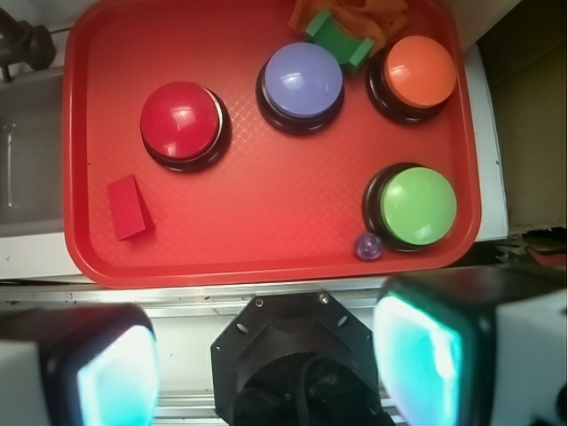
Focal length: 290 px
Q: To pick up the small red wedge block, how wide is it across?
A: 0.034 meters
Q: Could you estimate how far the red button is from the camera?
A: 0.254 meters
